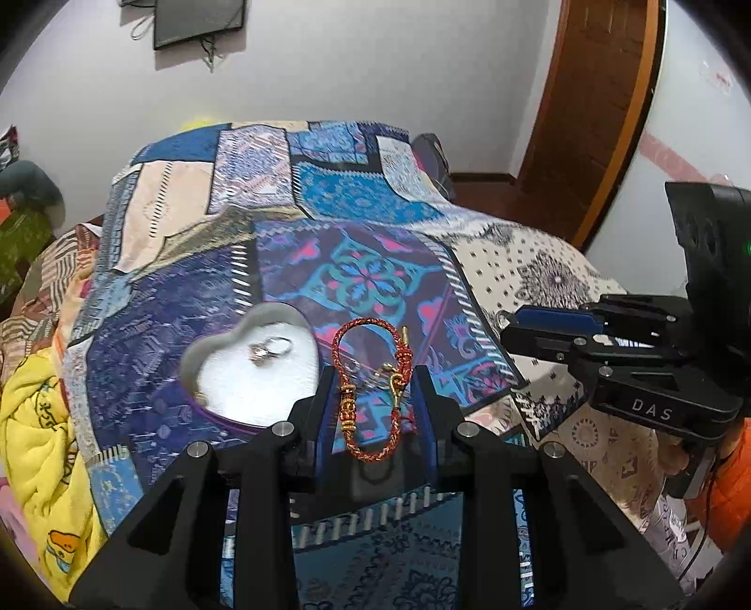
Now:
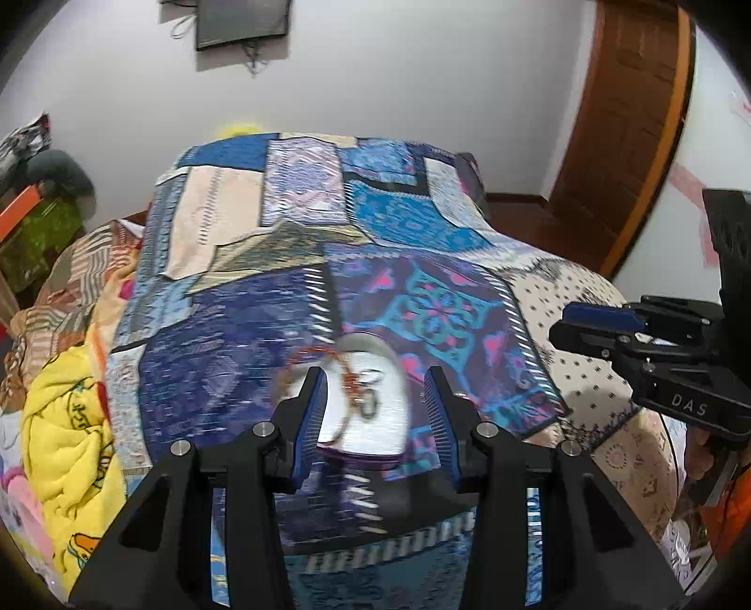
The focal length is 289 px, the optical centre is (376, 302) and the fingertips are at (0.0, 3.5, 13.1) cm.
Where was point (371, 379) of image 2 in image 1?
[280, 348]
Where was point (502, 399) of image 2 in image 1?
[440, 370]
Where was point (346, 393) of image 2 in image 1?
[254, 365]
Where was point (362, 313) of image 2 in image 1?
[284, 285]
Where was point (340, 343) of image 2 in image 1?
[250, 314]
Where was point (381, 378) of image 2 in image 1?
[291, 347]
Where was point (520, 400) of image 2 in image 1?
[463, 371]
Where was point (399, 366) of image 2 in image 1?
[311, 334]
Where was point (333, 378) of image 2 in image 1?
[242, 350]
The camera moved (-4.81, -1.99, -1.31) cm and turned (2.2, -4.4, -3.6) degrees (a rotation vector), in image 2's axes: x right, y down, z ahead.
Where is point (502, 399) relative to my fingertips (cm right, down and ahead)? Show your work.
Same point in image 1: (440, 370)
Lens distortion: too large to triangulate
Estimated depth: about 23.5 cm
Right of the camera: about 11.4 cm
Down from the camera: about 8.9 cm
From the fingertips = (right, down, depth) - fingertips = (11.4, 8.9, 23.5) - (0.0, 3.5, 13.1) = (11.4, 5.4, 10.4) cm
Between the fingers? no
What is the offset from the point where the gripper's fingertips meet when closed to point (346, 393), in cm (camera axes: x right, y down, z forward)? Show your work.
Same point in image 1: (254, 365)
Lens distortion: too large to triangulate
Estimated depth: about 19.1 cm
Right of the camera: about -2.1 cm
Down from the camera: about 6.3 cm
From the fingertips = (right, down, depth) - fingertips = (-2.1, 6.3, 19.1) - (0.0, 3.5, 13.1) = (-2.1, 2.8, 6.0) cm
Between the fingers? no
